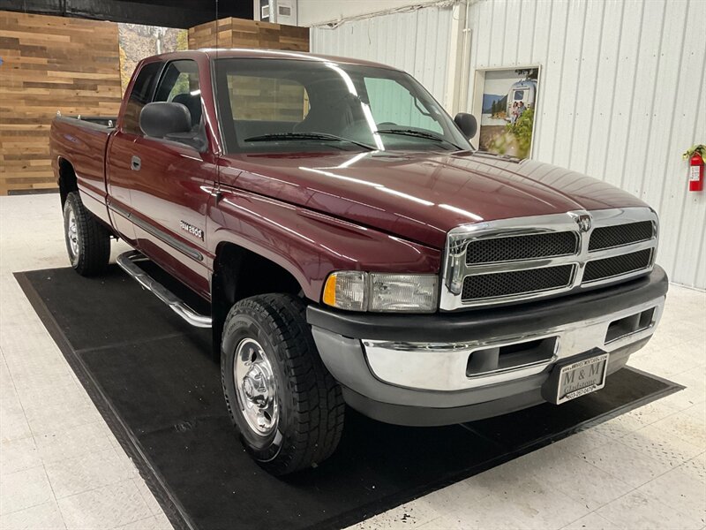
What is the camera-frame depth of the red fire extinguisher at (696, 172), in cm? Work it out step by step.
Edges: (697, 152), (695, 191)
True size across the view ≈ 33.0 cm
Size in pixels = √((697 - 695)² + (191 - 152)²) = 39 px
Focal length ≈ 610 px
Depth = focal length × true size / size in pixels = 610 × 33.0 / 39 = 516.2 cm
